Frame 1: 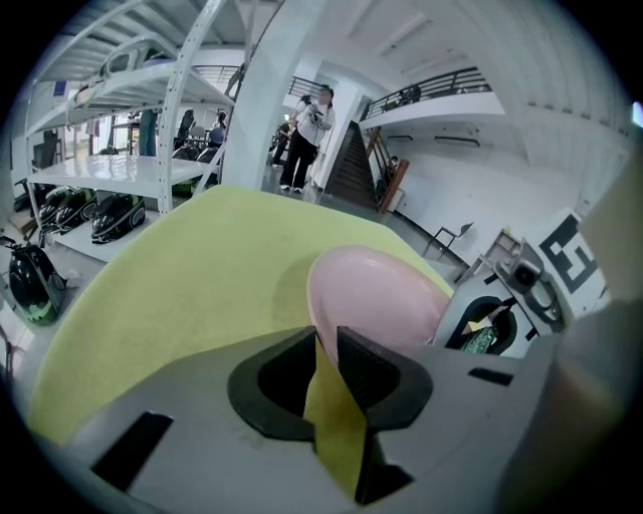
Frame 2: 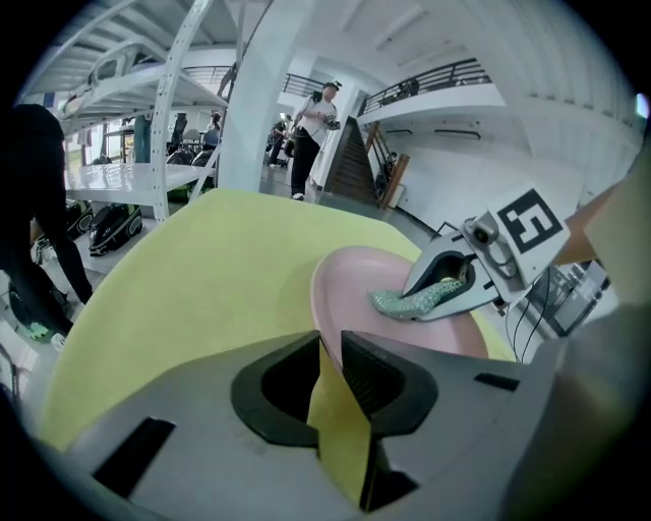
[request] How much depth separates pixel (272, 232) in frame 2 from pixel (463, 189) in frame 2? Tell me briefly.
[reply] About 2.21m further away.
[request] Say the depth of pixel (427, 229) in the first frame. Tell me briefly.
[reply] Estimated at 3.28m.
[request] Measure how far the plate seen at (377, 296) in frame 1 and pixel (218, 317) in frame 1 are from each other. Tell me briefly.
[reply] Around 0.19m, point to point.
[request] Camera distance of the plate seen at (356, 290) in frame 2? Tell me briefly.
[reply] Around 0.20m.
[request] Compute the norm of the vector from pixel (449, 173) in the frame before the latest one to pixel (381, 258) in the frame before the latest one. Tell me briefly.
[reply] Looks like 4.19m.
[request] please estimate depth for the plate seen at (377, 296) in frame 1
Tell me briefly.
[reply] Roughly 0.20m.
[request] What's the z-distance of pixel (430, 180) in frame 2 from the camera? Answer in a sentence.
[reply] It's about 3.20m away.
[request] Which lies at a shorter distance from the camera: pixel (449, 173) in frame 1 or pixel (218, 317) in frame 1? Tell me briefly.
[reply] Pixel (218, 317) in frame 1.
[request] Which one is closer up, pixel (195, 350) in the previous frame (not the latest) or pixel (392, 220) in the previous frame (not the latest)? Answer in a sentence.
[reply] Pixel (195, 350) in the previous frame (not the latest) sits closer.
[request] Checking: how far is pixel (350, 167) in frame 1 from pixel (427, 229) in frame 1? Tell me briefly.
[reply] About 2.43m, straight-line.
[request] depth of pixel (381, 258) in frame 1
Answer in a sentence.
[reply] I'd say 0.24m.
